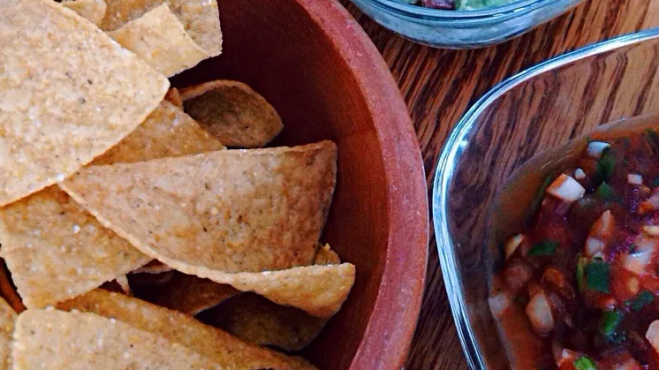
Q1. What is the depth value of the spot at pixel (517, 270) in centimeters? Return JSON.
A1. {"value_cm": 33.3}

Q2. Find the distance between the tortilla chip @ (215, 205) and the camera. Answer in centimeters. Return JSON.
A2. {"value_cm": 31.4}

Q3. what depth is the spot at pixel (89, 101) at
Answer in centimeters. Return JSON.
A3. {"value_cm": 30.8}

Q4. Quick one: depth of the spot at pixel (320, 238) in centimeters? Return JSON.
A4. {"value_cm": 33.3}

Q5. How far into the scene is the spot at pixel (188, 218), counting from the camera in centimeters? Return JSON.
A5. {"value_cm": 31.0}

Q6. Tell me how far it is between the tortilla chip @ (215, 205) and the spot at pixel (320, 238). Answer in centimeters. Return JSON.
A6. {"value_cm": 3.1}

